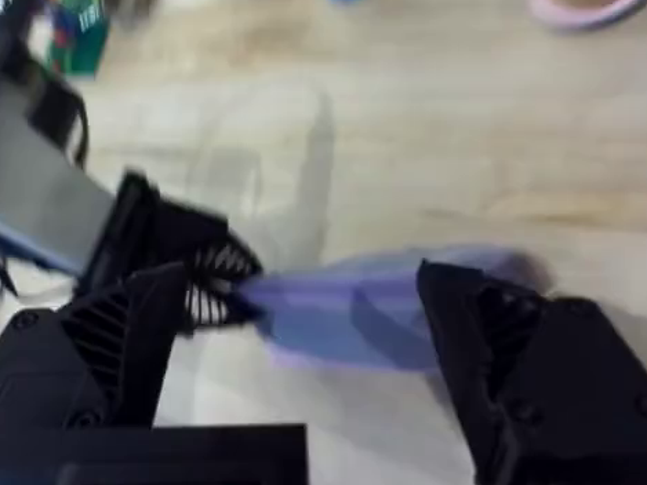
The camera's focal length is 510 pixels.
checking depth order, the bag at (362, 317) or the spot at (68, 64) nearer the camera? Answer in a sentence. Comparing how far the bag at (362, 317) and the spot at (68, 64) are from the camera, the nearer is the bag at (362, 317).
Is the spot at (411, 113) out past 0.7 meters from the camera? no
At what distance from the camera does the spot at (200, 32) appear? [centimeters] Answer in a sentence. The spot at (200, 32) has a depth from the camera of 59.6 centimeters.
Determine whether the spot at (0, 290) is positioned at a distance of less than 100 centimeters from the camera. yes
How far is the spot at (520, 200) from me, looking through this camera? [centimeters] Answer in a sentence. From the viewpoint of this photo, the spot at (520, 200) is 36.1 centimeters away.
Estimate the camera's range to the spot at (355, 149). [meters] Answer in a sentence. The distance between the lens and the spot at (355, 149) is 0.444 meters.
